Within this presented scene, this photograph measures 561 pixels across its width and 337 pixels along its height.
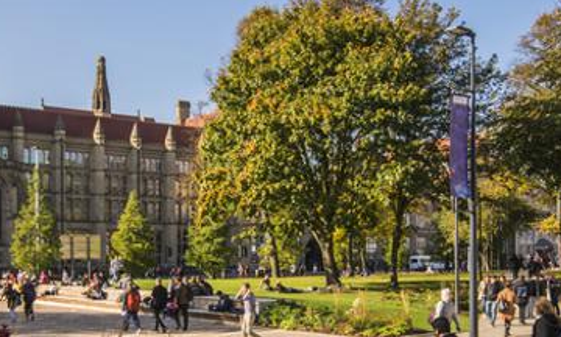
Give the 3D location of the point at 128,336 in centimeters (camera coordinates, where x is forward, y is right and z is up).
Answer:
(2432, -441, -486)

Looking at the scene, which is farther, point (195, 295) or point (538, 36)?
point (538, 36)

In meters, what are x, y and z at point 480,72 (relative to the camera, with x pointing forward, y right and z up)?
(42.41, 9.90, 4.73)

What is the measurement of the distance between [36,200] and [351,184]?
145ft

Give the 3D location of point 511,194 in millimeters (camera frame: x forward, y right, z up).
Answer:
(63390, 17147, -1924)

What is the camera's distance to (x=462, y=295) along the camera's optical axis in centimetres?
3680

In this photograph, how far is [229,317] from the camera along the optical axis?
3010 centimetres

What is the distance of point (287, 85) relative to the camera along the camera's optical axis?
1396 inches

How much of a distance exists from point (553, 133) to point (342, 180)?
1069 centimetres

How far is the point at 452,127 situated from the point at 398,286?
69.3ft

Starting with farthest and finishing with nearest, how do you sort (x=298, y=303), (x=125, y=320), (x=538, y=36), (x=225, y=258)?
(x=225, y=258) → (x=538, y=36) → (x=298, y=303) → (x=125, y=320)

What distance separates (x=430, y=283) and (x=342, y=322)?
2235cm

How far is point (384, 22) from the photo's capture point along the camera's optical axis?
37267mm

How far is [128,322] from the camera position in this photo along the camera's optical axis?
25.6 meters

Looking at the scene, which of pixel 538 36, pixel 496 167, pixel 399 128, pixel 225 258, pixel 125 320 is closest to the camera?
pixel 125 320

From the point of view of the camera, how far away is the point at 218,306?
3145 cm

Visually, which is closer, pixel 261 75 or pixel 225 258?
pixel 261 75

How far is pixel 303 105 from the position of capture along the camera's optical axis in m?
33.9

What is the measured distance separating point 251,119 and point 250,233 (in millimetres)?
5703

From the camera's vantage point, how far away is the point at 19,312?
36.1m

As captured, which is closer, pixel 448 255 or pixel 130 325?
pixel 130 325

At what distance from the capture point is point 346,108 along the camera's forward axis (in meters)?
33.4

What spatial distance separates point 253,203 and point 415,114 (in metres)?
7.71
